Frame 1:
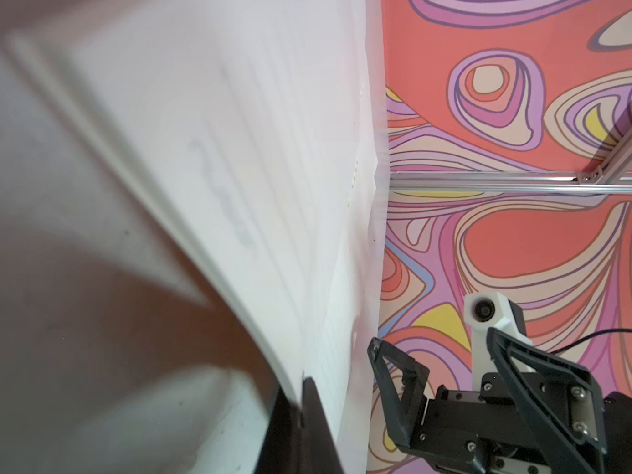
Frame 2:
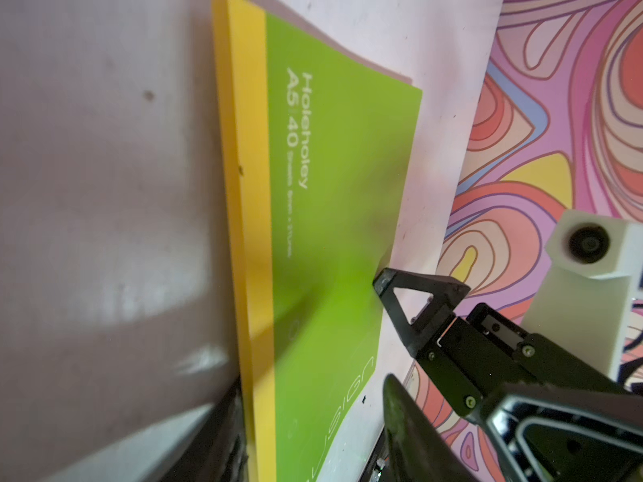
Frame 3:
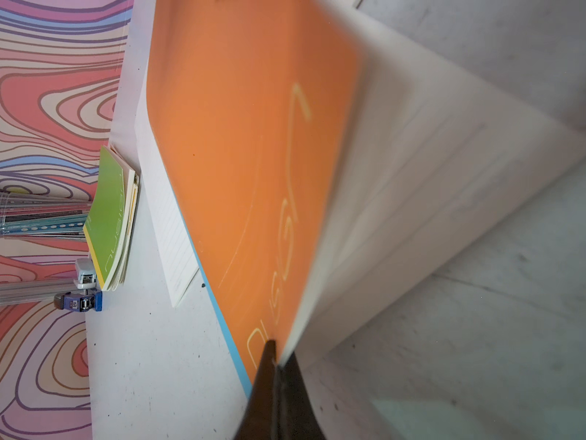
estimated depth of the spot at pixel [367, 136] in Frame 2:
4.7 inches
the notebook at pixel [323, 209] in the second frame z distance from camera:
4.1 inches
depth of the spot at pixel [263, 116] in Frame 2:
2.6 inches
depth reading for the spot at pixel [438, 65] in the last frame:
3.0 inches
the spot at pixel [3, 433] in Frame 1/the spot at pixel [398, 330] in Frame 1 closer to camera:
the spot at pixel [3, 433] in Frame 1
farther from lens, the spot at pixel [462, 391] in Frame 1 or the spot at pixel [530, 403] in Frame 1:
the spot at pixel [462, 391] in Frame 1
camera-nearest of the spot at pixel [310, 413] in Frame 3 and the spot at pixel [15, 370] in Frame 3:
the spot at pixel [310, 413] in Frame 3
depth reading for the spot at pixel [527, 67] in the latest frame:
2.5 inches
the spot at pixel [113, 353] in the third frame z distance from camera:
13.5 inches
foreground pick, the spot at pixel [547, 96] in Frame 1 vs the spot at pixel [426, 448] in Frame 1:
the spot at pixel [426, 448] in Frame 1
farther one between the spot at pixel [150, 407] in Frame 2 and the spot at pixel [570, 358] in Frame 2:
the spot at pixel [570, 358] in Frame 2
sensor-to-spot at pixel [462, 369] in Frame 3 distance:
2.8 inches
